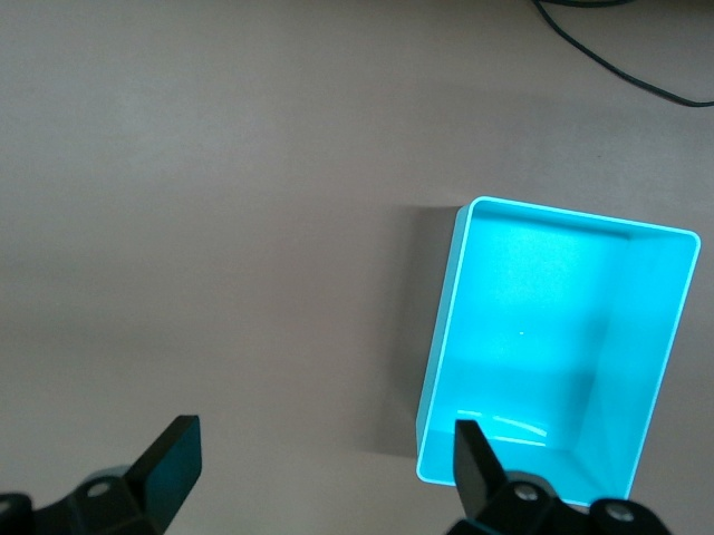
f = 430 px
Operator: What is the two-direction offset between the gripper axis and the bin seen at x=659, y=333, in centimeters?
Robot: The sideways and vertical offset from the gripper's axis to the bin seen at x=659, y=333 is 34cm right and 4cm down.
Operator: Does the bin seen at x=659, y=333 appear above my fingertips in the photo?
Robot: Yes.
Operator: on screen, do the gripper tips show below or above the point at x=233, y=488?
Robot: In the picture, the gripper tips are above the point at x=233, y=488.
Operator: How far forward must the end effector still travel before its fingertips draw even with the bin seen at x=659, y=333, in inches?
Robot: The axial distance from the jaws to the bin seen at x=659, y=333 is 11in.
